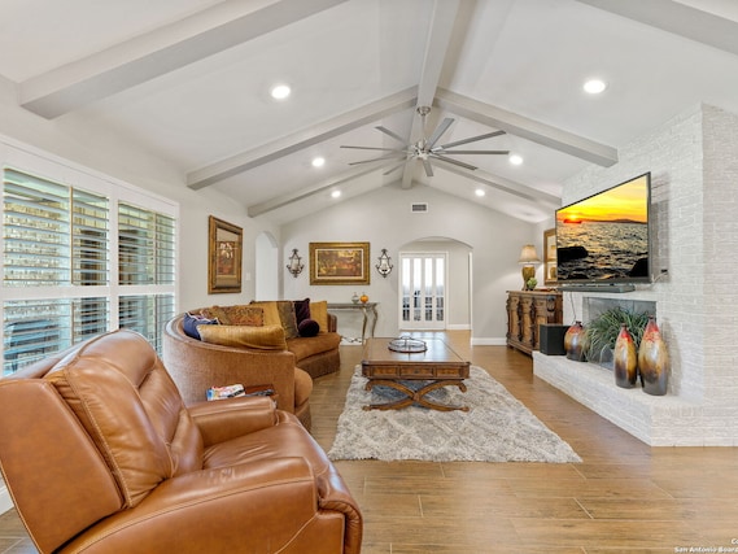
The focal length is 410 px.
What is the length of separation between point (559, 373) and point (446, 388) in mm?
1218

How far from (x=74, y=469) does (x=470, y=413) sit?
2.99 meters

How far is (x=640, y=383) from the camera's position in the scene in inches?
135

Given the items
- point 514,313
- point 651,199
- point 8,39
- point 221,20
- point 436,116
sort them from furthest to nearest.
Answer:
point 514,313, point 436,116, point 651,199, point 221,20, point 8,39

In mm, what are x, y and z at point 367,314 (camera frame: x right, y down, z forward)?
(-23, 695, 7543)

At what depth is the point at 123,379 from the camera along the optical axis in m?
1.21

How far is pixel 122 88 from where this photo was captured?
240cm

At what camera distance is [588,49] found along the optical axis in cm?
278

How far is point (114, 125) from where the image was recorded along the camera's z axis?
2.96 metres

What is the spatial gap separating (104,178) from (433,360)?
2.86m

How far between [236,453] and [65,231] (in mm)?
1837

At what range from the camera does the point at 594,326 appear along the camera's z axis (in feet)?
13.8

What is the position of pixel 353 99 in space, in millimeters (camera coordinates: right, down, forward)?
(-150, -1723, 3960)

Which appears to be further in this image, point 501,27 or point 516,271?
point 516,271

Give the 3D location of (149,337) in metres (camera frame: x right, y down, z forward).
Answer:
(-1.92, 0.53, 3.58)

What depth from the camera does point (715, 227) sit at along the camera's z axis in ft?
9.48

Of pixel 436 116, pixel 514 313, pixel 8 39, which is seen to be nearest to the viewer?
pixel 8 39

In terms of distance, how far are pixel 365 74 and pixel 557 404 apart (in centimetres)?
346

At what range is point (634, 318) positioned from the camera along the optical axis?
148 inches

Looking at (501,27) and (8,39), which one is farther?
(501,27)

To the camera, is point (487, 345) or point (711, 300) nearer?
point (711, 300)

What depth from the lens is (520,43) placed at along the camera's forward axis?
2952 mm

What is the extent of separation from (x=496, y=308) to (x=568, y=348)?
3.07 m
